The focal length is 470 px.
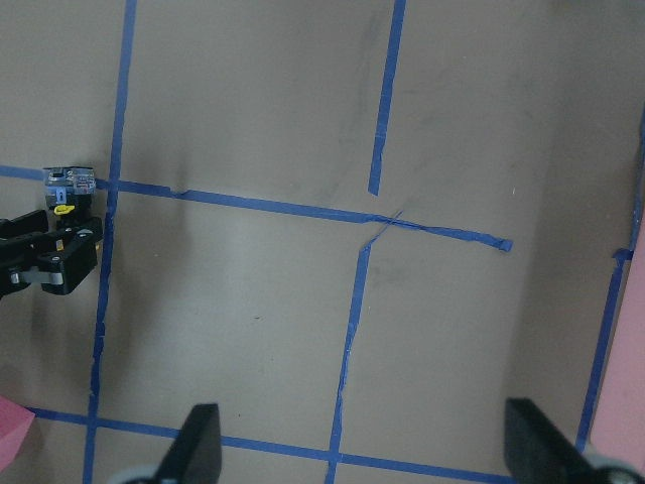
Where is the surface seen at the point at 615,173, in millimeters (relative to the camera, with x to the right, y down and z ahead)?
(269, -64, 429)

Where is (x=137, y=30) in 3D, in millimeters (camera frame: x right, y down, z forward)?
(-171, -195, 427)

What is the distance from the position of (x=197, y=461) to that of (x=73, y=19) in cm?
45.0

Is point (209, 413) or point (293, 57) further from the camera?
point (293, 57)

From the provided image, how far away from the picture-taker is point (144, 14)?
1.396 ft

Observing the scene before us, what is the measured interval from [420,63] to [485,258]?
18.9cm

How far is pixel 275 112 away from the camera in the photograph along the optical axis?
0.431m

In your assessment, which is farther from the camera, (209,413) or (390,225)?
(390,225)

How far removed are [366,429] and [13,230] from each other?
1.187ft

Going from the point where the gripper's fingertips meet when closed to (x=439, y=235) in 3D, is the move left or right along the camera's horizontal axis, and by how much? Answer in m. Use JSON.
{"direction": "right", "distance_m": 0.096}

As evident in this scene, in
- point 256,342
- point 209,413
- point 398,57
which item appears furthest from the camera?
point 256,342

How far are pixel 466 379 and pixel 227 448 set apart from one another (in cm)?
24.3

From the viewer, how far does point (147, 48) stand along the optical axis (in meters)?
0.428

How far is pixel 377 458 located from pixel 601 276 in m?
0.275

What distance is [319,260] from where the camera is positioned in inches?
17.43

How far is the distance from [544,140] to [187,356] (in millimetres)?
392

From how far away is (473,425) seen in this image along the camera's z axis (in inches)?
17.86

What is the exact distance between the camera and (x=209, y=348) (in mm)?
453

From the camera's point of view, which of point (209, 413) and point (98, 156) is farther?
point (98, 156)

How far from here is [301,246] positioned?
442mm

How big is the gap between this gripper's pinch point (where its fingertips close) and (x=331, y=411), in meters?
0.313

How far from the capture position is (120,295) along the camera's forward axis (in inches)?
17.74

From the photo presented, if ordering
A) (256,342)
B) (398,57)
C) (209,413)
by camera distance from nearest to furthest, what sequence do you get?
(209,413) → (398,57) → (256,342)

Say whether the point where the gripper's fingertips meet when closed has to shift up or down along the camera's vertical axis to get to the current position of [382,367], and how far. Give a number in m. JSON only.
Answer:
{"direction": "down", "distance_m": 0.061}

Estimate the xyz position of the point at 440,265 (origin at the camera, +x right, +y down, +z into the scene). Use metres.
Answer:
(0.110, 0.021, 0.440)

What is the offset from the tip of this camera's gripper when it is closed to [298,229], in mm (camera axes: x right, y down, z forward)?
(-36, -71, 280)

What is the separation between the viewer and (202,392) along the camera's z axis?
0.456m
